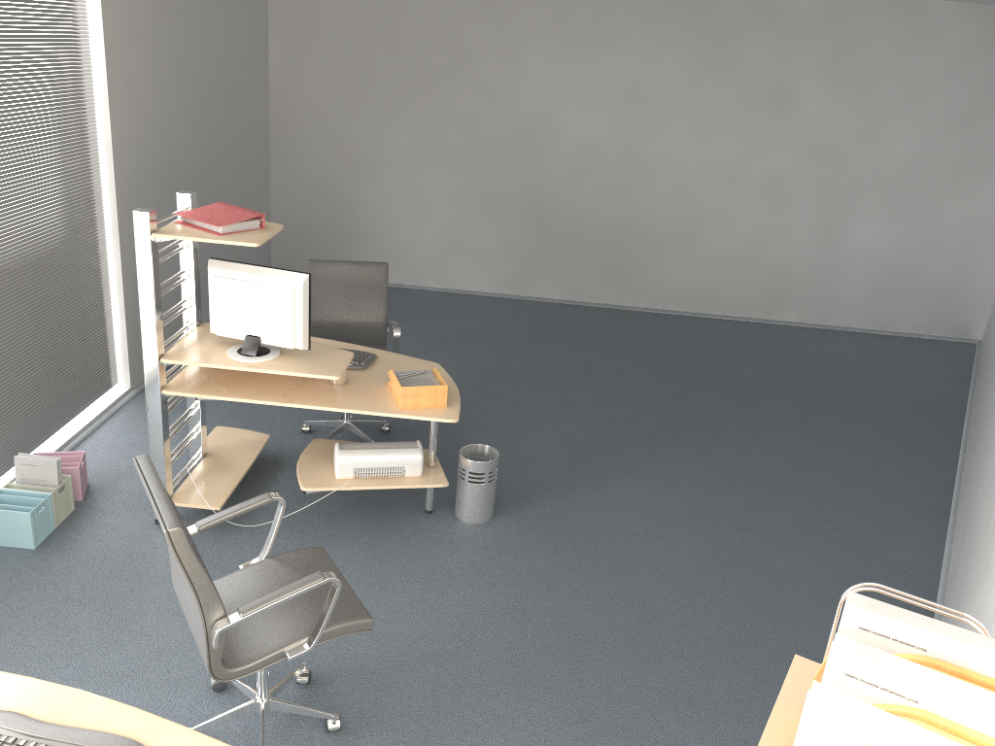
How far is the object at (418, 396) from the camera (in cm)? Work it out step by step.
Edges: (390, 390), (447, 393)
Physical size ~ 27.8 cm
Size in pixels = sqrt((447 - 390)**2 + (393 - 390)**2) = 57 px
Focal length ~ 860 px
Depth = focal length * physical size / size in pixels = 860 * 27.8 / 57 = 419.4 cm
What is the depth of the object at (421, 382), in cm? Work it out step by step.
Edges: (390, 384), (446, 383)
Physical size ~ 27.2 cm
Size in pixels = sqrt((446 - 390)**2 + (384 - 383)**2) = 56 px
Depth = focal length * physical size / size in pixels = 860 * 27.2 / 56 = 417.7 cm
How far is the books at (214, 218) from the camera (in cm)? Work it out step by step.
Edges: (174, 213), (264, 225)
Physical size ~ 42.1 cm
Size in pixels = sqrt((264 - 174)**2 + (225 - 213)**2) = 91 px
Depth = focal length * physical size / size in pixels = 860 * 42.1 / 91 = 397.9 cm
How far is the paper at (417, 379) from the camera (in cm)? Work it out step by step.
Edges: (397, 379), (436, 378)
Physical size ~ 18.8 cm
Size in pixels = sqrt((436 - 397)**2 + (379 - 378)**2) = 39 px
Depth = focal length * physical size / size in pixels = 860 * 18.8 / 39 = 414.6 cm
